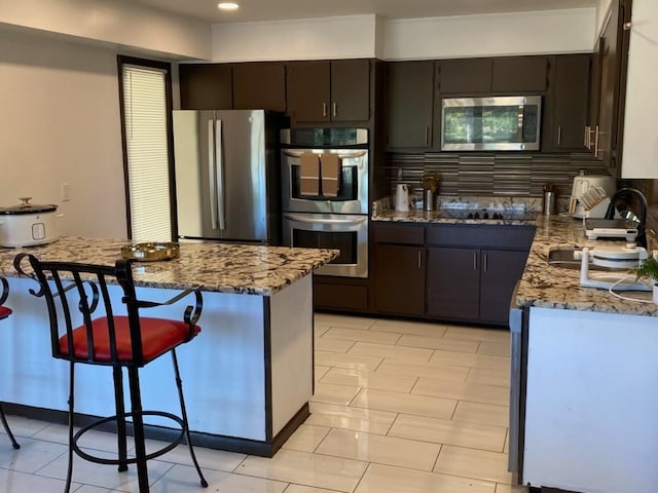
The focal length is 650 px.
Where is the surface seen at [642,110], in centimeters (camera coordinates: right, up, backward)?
(125, 55, -261)

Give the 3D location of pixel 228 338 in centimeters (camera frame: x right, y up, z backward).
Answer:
(-46, -42, -299)

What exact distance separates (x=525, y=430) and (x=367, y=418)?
3.49 feet

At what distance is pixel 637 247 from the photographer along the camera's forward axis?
3.23 m

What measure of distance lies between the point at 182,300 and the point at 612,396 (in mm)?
1857

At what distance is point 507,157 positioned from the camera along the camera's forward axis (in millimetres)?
5383

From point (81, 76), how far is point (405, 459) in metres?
3.22

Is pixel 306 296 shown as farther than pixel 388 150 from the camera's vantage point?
No

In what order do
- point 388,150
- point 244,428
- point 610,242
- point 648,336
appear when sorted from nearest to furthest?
point 648,336
point 244,428
point 610,242
point 388,150

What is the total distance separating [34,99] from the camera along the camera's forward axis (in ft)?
13.1

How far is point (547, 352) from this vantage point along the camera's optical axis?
2.48 meters

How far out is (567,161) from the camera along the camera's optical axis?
5.23m

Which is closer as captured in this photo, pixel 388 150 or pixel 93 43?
pixel 93 43

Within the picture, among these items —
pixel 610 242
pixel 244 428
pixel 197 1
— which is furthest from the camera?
pixel 197 1

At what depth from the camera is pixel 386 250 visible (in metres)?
5.15

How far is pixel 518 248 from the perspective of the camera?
4.81 metres

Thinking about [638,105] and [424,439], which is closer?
[638,105]

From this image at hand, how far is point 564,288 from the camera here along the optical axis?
2.59 meters

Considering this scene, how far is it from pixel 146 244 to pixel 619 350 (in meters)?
2.20

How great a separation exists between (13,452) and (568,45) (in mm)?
4390

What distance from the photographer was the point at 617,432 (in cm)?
245

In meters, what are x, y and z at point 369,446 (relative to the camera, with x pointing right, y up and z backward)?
(0.20, -0.96, -3.13)

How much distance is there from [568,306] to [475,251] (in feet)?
8.41
